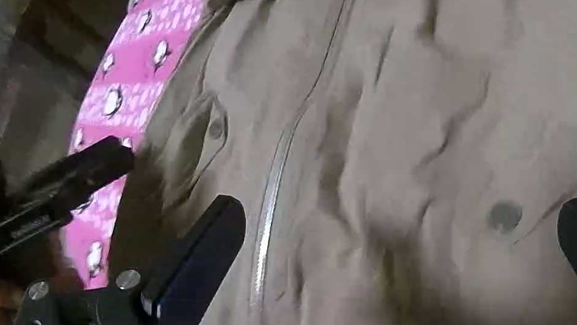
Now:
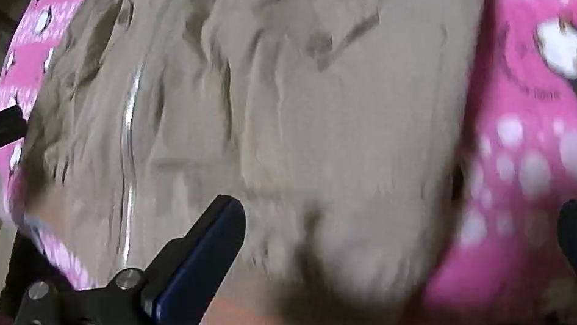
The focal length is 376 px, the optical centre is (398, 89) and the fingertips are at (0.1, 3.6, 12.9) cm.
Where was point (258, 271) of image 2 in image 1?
out of view
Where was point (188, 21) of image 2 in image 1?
[321, 178]
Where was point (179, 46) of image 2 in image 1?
[316, 216]
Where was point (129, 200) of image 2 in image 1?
out of view
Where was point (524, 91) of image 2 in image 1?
out of view
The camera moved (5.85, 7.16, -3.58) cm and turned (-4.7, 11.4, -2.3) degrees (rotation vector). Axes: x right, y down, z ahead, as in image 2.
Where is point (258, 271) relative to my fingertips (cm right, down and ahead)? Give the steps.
Same point in image 1: out of view, so can't triangulate
Depth: about 14.4 cm
Right of the camera: about -6.2 cm
Down from the camera: about 8.0 cm
Offset = (right, down, depth) - fingertips = (-6.2, 8.0, 14.4) - (0.1, 3.6, 12.9) = (-6.3, 4.4, 1.5) cm
Between the fingers? no
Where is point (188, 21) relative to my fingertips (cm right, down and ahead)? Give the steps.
Same point in image 1: (321, 178)
Lens distortion: too large to triangulate
Depth: about 21.7 cm
Right of the camera: about -13.8 cm
Down from the camera: about -4.5 cm
Offset = (right, down, depth) - fingertips = (-13.8, -4.5, 21.7) - (0.1, 3.6, 12.9) = (-13.9, -8.1, 8.8) cm
Between the fingers? no
